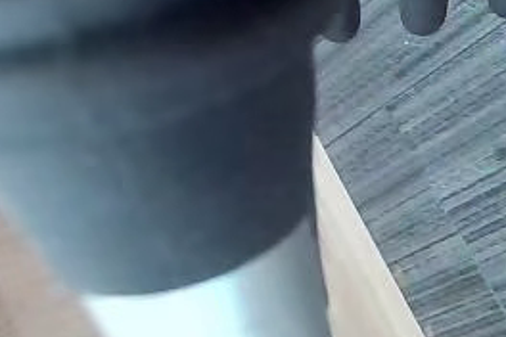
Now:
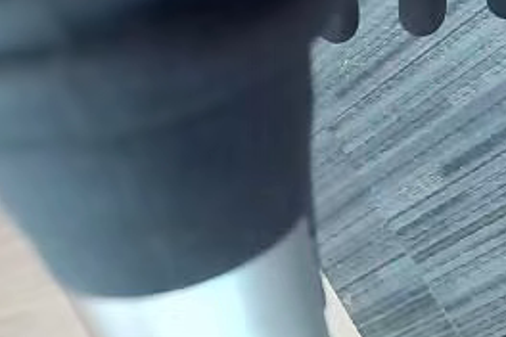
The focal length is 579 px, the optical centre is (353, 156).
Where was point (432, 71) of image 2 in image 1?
[491, 55]
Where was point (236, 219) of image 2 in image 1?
on the gripper
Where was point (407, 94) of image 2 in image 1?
[465, 77]
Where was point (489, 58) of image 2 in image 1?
out of view
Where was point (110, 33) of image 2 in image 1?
on the gripper
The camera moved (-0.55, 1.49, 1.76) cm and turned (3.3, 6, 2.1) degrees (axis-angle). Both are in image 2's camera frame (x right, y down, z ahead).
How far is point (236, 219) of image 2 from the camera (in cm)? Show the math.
Match in image 1: it moves with the camera, so can't triangulate
Depth ≈ 5.4 cm
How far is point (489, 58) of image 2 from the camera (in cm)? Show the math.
Match in image 1: out of view, so can't triangulate
Depth ≈ 60.4 cm
